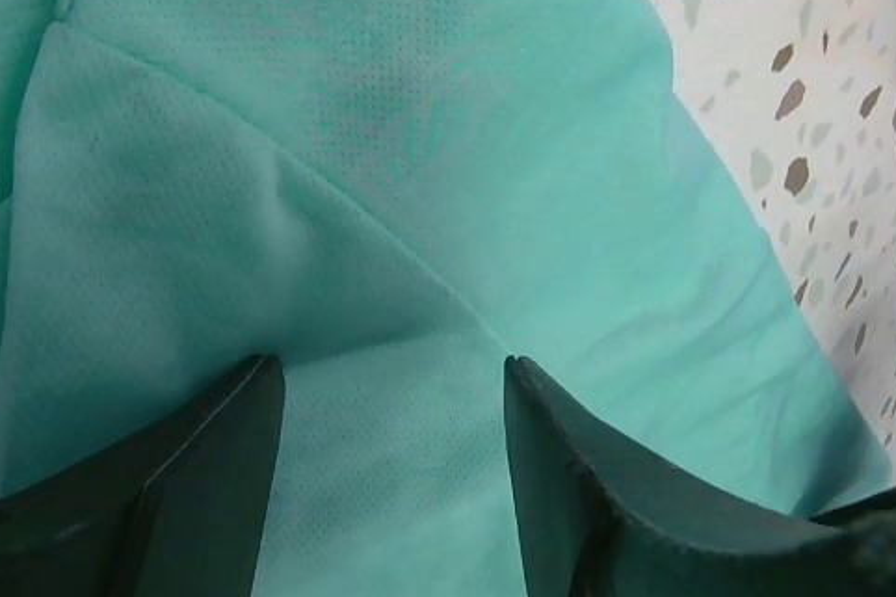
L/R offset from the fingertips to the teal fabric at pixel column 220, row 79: 2.9 cm left
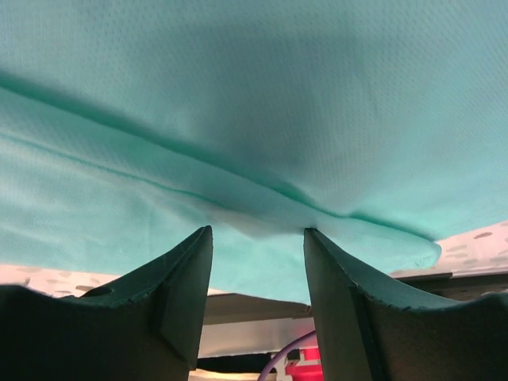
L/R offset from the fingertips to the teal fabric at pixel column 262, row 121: 0.2 cm right
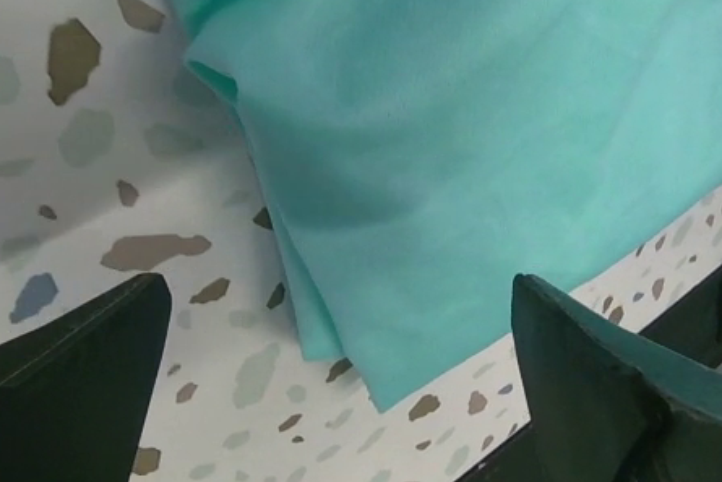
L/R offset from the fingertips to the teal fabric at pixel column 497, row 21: 4.0 cm right
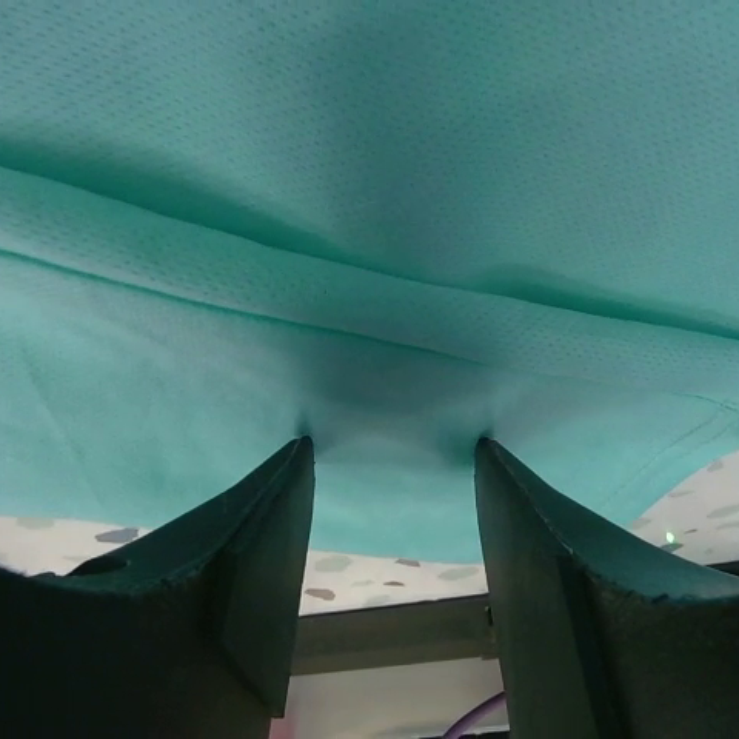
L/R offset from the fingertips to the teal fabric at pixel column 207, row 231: 3.2 cm left
